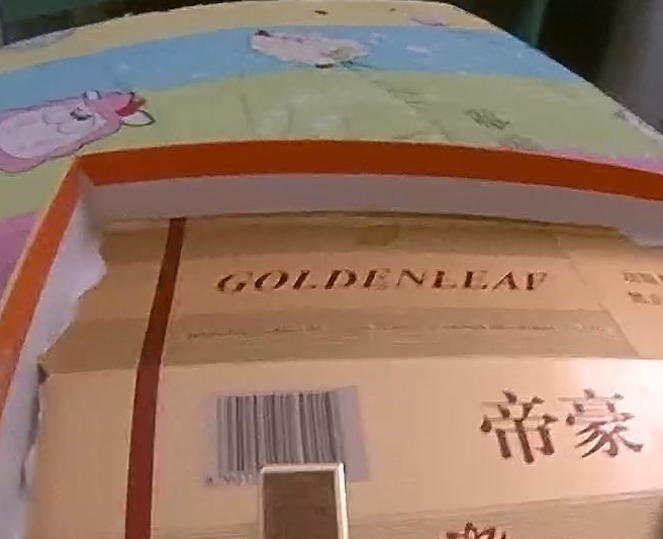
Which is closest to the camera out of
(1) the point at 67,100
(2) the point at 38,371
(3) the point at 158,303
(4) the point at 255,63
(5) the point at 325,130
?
(2) the point at 38,371

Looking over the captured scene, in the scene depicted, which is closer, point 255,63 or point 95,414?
point 95,414

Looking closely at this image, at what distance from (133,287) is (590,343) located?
150mm

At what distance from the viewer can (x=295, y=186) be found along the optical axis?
0.234 meters

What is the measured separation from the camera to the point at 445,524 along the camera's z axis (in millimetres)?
133

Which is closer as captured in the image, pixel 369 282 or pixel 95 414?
pixel 95 414

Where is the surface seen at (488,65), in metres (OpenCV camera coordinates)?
(0.113, -0.162, 0.449)

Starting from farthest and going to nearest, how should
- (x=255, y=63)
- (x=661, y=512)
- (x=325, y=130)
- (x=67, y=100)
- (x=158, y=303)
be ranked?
1. (x=255, y=63)
2. (x=67, y=100)
3. (x=325, y=130)
4. (x=158, y=303)
5. (x=661, y=512)

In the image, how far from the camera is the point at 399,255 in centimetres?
22.1

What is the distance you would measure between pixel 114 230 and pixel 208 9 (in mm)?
400

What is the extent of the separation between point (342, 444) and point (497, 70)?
37.1 centimetres

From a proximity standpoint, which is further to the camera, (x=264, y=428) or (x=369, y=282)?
(x=369, y=282)

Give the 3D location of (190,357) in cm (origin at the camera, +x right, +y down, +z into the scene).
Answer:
(-3.9, 2.3, 16.9)

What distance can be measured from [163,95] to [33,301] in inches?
8.72

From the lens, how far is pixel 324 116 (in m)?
0.330

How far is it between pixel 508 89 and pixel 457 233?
0.216 m

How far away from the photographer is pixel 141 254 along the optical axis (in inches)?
8.55

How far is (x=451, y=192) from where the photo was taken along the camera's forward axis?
0.241m

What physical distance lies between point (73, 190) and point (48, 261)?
0.124 feet

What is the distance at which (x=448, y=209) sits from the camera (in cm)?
24.3

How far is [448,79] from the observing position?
404 mm

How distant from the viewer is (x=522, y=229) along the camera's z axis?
243mm

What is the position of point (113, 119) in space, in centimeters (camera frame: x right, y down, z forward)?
(-12.0, -8.9, 32.8)
